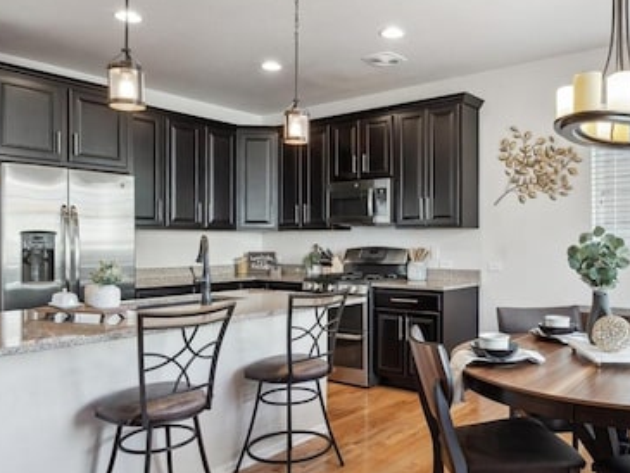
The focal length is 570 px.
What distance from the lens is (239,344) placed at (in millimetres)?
3170

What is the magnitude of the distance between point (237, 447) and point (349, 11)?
2715mm

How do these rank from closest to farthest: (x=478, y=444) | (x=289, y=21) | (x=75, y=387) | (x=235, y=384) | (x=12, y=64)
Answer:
(x=478, y=444) < (x=75, y=387) < (x=235, y=384) < (x=289, y=21) < (x=12, y=64)

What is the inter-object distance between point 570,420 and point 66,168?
4060 mm

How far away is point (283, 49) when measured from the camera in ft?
14.6

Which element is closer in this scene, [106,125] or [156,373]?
[156,373]

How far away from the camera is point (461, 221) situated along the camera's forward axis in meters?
4.74

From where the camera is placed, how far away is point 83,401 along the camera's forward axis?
2.57 meters

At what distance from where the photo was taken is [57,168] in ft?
14.5

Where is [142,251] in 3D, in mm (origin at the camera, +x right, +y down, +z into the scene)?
(-1631, 142, 5750)

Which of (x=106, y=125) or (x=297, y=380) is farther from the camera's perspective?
(x=106, y=125)

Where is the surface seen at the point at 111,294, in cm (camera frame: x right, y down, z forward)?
(-97, 28, 292)

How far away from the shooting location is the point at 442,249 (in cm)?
514

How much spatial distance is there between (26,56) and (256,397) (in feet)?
11.4

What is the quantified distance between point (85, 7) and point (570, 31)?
3.23 m

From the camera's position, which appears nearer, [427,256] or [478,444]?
[478,444]

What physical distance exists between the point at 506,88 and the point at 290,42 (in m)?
1.85

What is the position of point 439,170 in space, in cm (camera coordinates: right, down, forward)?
(109, -58, 483)

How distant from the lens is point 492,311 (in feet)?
15.6

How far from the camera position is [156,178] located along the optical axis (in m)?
5.40

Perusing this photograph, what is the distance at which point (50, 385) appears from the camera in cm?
246

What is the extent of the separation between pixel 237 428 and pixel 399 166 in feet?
9.23

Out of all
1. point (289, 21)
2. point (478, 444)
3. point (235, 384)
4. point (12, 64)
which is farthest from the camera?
point (12, 64)
